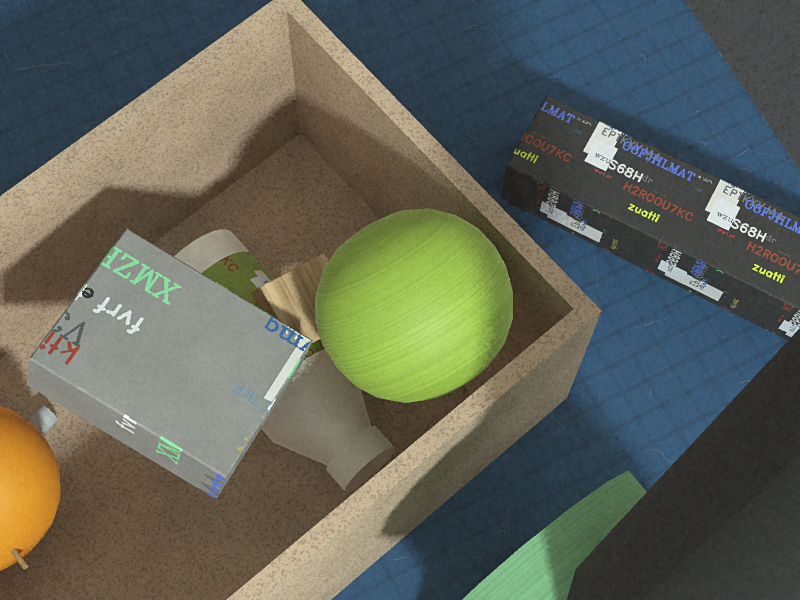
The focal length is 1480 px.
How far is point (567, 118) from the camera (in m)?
0.725
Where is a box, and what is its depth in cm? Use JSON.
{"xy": [168, 362], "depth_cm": 59.7}
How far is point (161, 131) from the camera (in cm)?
65.5
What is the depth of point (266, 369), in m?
0.606
